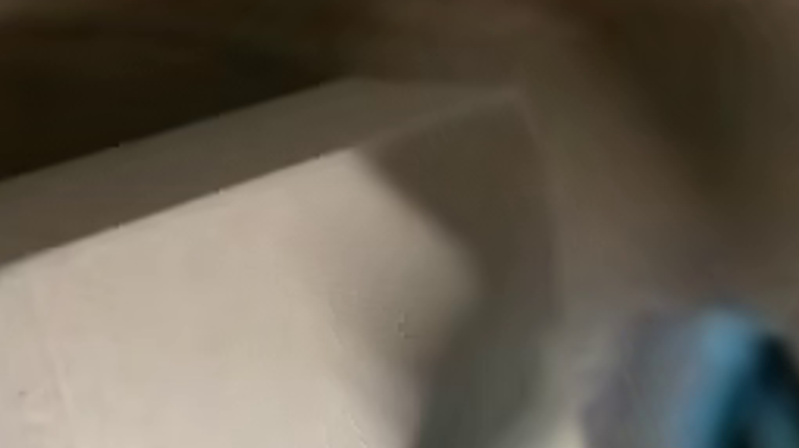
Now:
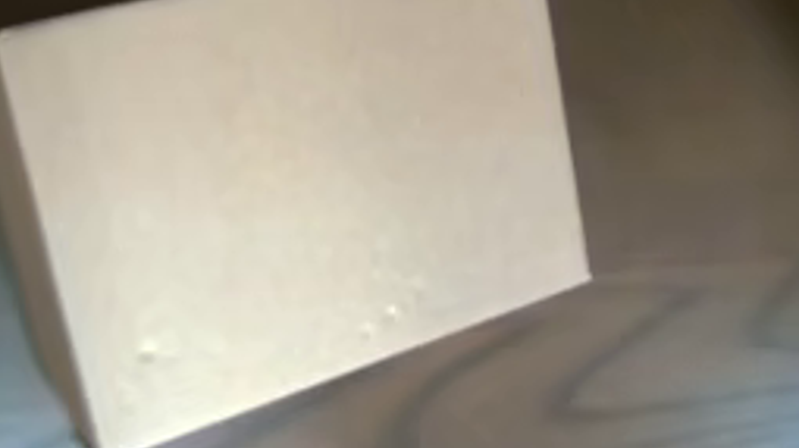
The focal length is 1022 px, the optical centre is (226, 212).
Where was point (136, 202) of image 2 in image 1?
out of view
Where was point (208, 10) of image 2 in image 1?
[192, 230]
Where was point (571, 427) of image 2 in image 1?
out of view
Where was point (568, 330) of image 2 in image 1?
out of view
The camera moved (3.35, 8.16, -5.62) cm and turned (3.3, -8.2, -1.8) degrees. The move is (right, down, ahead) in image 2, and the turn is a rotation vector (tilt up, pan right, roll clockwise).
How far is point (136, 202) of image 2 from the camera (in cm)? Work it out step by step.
Same point in image 1: out of view, so can't triangulate
Depth by eye ≈ 31.1 cm
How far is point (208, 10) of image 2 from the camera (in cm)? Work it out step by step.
Same point in image 1: (192, 230)
Lens distortion: small
With the camera's turn undone = (192, 230) rotated by (-3.3, 8.2, 1.8) degrees = (337, 291)
Shift in y = 291 − 10 = 281 px
Pixels from centre = 291 − 212 = 79 px
Depth = (focal length × move down − pixels from centre × move ahead) / shift = (1022 × 8.16 − 79 × (-5.62)) / 281 = (8339.52 − (-443.98)) / 281 = 8783.5 / 281 = 31.3 cm
